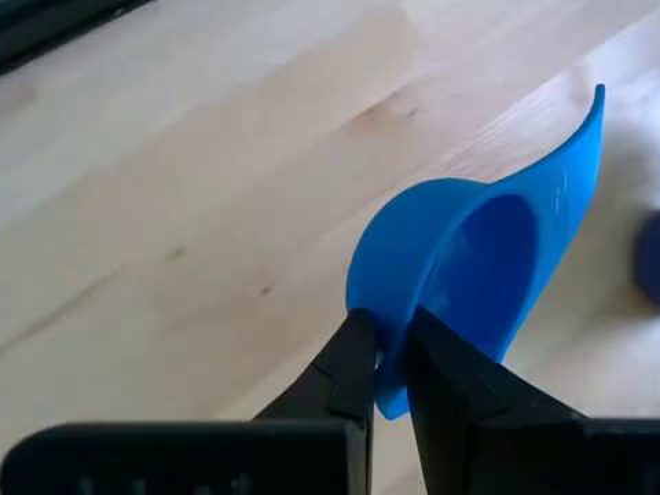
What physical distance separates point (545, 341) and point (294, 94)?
0.21 meters

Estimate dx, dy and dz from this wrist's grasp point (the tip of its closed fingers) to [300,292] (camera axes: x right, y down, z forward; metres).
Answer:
(-0.030, 0.005, 0.140)

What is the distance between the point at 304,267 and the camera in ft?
0.82

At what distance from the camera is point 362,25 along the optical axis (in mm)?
265

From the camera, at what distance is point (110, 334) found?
0.23 meters

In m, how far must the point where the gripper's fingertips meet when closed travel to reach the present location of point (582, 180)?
0.07

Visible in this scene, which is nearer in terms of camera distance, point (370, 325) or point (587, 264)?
point (370, 325)

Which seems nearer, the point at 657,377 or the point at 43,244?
the point at 43,244

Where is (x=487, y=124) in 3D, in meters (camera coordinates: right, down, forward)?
(0.099, -0.077, 0.276)

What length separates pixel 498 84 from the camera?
27.9cm

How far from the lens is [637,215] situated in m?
0.29

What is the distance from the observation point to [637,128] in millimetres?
297

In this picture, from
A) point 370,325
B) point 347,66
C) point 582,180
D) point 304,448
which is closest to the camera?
point 304,448

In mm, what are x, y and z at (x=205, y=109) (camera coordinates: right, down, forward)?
(-68, -75, 245)

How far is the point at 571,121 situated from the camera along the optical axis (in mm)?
288

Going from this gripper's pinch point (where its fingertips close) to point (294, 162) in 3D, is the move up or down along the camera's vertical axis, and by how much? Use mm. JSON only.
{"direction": "up", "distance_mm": 68}

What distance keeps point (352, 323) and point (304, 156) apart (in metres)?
0.18

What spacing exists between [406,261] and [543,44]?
0.870 ft

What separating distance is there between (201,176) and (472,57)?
182 mm

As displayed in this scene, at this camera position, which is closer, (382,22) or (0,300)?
(0,300)

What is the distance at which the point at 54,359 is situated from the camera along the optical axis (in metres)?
0.23

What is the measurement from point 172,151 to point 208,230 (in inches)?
1.81

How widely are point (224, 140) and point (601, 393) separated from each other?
281mm

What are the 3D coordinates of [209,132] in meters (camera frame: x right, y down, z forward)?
(-0.065, -0.063, 0.245)

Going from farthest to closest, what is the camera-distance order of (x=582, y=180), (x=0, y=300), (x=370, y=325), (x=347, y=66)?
(x=347, y=66)
(x=0, y=300)
(x=582, y=180)
(x=370, y=325)

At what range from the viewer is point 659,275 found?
26.2 centimetres

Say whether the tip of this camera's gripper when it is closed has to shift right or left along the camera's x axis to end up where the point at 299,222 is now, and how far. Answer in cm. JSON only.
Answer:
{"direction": "left", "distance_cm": 3.1}
